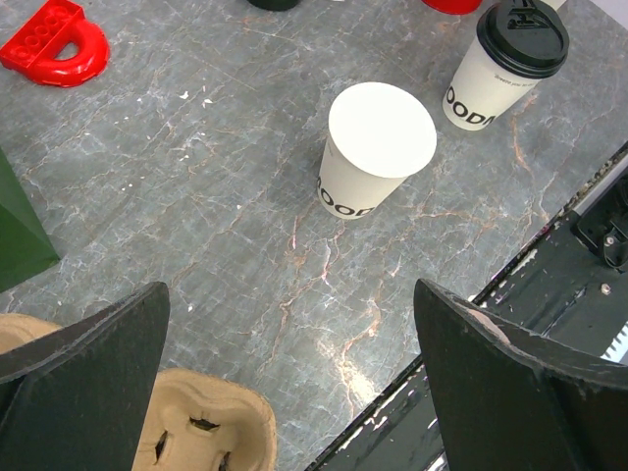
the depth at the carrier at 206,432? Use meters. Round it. 0.29 meters
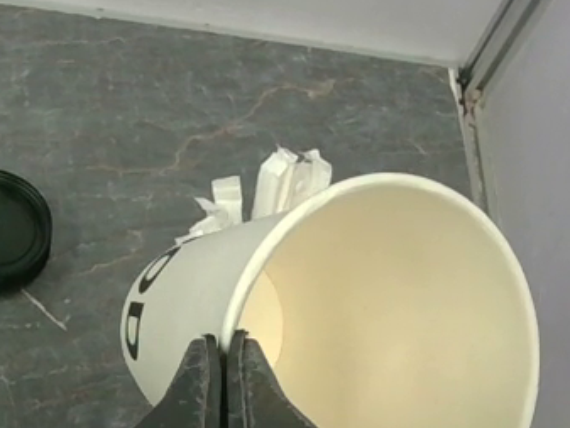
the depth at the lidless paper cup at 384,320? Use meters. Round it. 0.20 meters
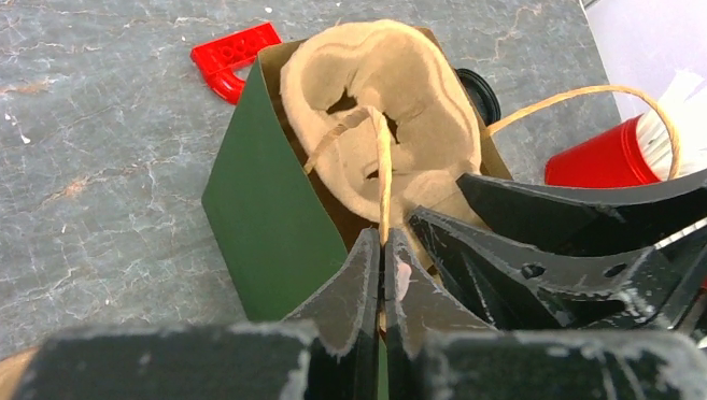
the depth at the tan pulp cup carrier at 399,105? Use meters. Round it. 0.27 meters
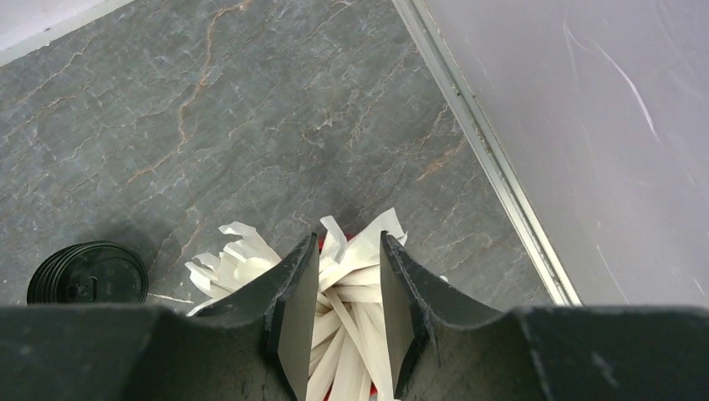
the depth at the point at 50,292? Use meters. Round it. 0.34 meters
